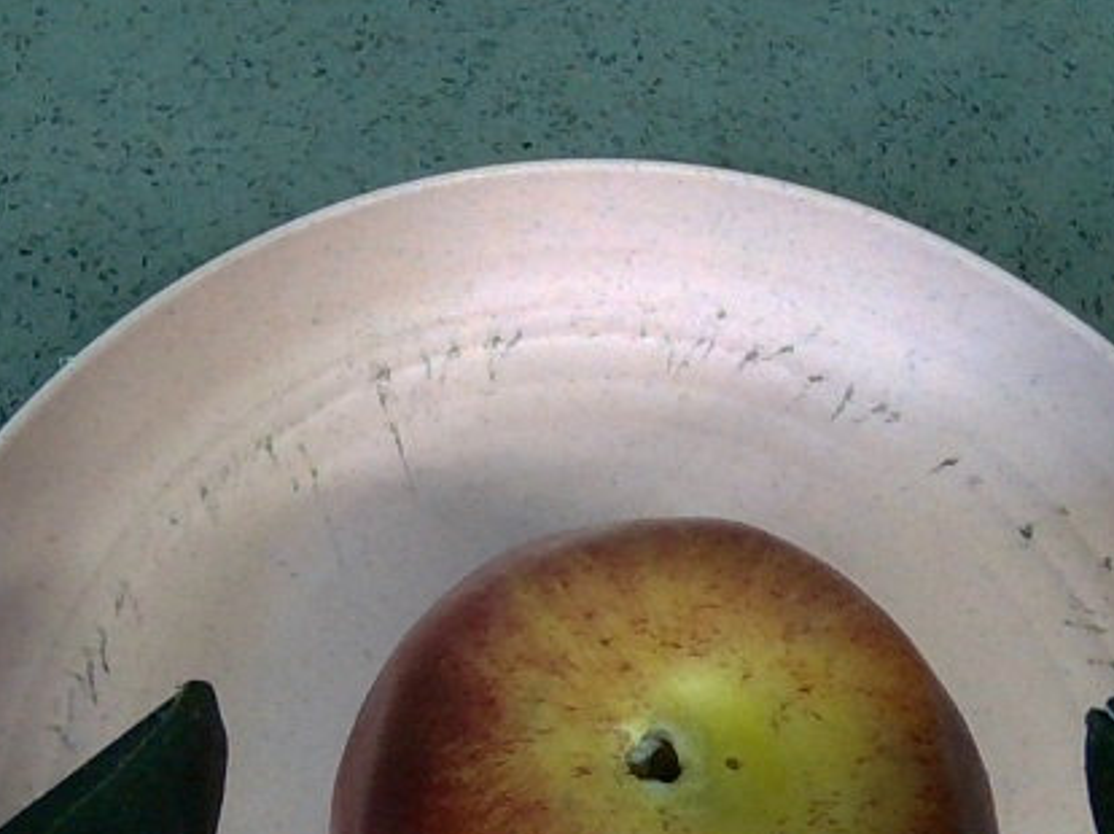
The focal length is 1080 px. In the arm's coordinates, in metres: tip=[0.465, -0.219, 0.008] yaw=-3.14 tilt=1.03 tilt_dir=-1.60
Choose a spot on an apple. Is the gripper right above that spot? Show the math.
Apple: at (671, 824)
Going straight down, the gripper lands at: (636, 736)
Gap right in the picture ~ 0.003 m
Gap up in the picture ~ -0.008 m
Picture right, in the arm's axes = (cos(yaw), sin(yaw)) = (cos(-3.14), sin(-3.14)) = (-1.000, -0.002)
Picture up, in the arm's axes = (-sin(yaw), cos(yaw)) = (0.002, -1.000)
Move = gap right * picture right + gap up * picture up = 0.003 * (-1.000, -0.002) + (-0.008) * (0.002, -1.000) = (-0.003, 0.008) m
Target = tip + move = (0.465, -0.219) + (-0.003, 0.008) = (0.462, -0.211) m
Length of the move = sqrt((-0.003)**2 + 0.008**2) = 0.009 m
Lined up (within 0.02 m)? 0.009 < 0.02, so yes
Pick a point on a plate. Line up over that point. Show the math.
Plate: at (496, 380)
Going straight down, the gripper lands at: (636, 736)
Gap right in the picture ~ -0.014 m
Gap up in the picture ~ 0.084 m
Picture right, in the arm's axes = (cos(yaw), sin(yaw)) = (cos(-3.14), sin(-3.14)) = (-1.000, -0.002)
Picture up, in the arm's axes = (-sin(yaw), cos(yaw)) = (0.002, -1.000)
Move = gap right * picture right + gap up * picture up = -0.014 * (-1.000, -0.002) + 0.084 * (0.002, -1.000) = (0.014, -0.084) m
Target = tip + move = (0.465, -0.219) + (0.014, -0.084) = (0.479, -0.303) m
Length of the move = sqrt(0.014**2 + (-0.084)**2) = 0.085 m
Lined up before moving (within 0.02 m)? 0.085 >= 0.02, so no
